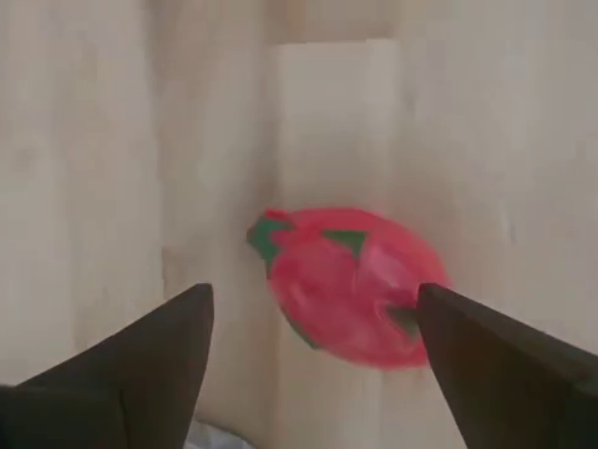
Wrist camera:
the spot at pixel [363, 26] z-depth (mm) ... 144
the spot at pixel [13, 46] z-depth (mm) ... 162
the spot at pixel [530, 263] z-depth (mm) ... 151
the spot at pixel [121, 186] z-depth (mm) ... 166
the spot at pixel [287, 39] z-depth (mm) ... 148
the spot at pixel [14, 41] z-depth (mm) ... 161
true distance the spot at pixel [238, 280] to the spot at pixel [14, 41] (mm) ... 135
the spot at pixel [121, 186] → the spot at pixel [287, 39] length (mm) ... 89
